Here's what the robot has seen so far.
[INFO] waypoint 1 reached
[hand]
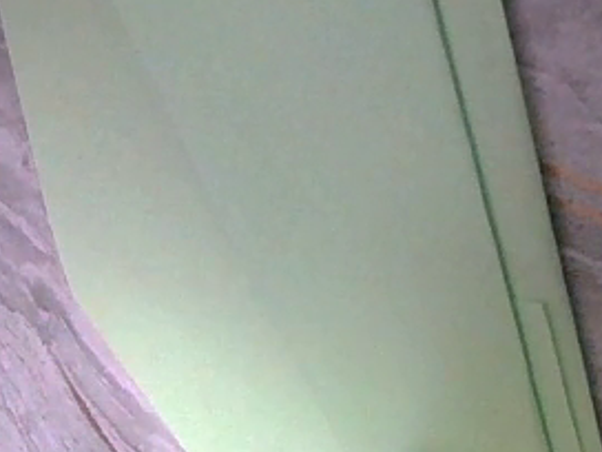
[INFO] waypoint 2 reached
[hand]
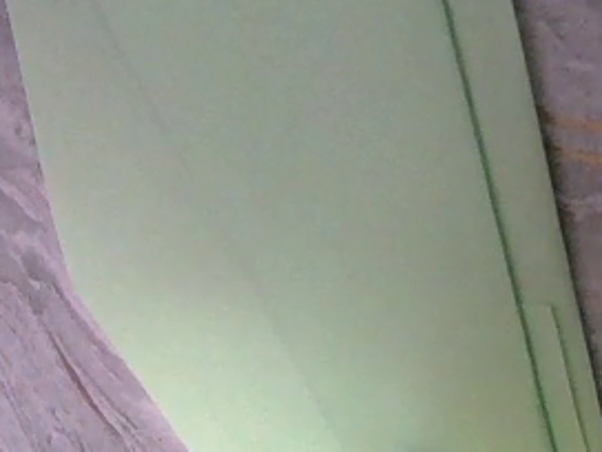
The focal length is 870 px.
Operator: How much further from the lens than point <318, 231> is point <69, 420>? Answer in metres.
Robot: 0.072 meters
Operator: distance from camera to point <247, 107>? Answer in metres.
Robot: 0.098 meters
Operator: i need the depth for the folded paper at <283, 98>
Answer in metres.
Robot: 0.092 meters
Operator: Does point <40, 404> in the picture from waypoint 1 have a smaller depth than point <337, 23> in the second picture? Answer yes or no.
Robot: no
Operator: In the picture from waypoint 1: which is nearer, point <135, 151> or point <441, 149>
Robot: point <441, 149>
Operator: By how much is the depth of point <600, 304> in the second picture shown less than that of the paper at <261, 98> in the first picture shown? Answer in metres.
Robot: 0.024 meters
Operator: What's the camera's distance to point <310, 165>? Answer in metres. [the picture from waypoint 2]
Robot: 0.092 meters
